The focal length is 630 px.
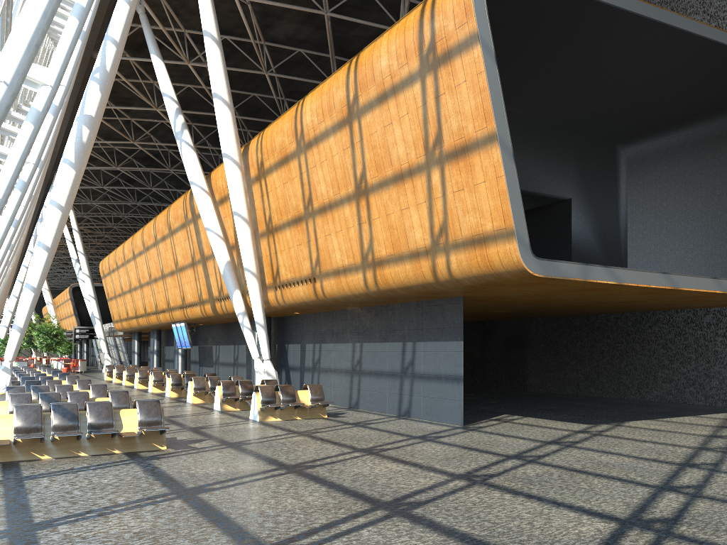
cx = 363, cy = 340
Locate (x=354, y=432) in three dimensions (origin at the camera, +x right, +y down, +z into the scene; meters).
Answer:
(-0.19, 1.98, 13.42)

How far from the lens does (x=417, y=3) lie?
28.5 m

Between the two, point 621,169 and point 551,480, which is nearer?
point 551,480

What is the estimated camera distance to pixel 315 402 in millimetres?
16263

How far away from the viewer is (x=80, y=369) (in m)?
46.9

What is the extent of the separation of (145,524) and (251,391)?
12.2m

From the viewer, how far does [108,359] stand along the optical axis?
48.9m

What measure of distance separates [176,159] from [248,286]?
123ft

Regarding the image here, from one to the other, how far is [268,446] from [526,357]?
18163 millimetres

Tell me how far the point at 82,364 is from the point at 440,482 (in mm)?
44801

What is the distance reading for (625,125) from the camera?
19.3 meters

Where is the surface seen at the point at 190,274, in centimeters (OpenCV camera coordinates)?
(-733, -278, 2654)

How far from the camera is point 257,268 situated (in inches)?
770

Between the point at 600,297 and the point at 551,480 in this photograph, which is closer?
the point at 551,480

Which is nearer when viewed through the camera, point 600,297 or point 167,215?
point 600,297

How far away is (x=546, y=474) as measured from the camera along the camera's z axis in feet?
29.3

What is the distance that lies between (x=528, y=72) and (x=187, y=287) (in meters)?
17.5

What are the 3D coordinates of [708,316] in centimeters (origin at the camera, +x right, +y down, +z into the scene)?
(1121, -79, 2035)

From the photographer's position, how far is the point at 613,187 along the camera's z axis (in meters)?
20.9

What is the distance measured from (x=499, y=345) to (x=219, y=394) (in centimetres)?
1487

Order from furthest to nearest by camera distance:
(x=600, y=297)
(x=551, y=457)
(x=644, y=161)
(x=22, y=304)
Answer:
(x=644, y=161) → (x=22, y=304) → (x=600, y=297) → (x=551, y=457)

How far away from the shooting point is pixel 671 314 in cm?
2144

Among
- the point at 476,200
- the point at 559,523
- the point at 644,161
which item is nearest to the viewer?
the point at 559,523
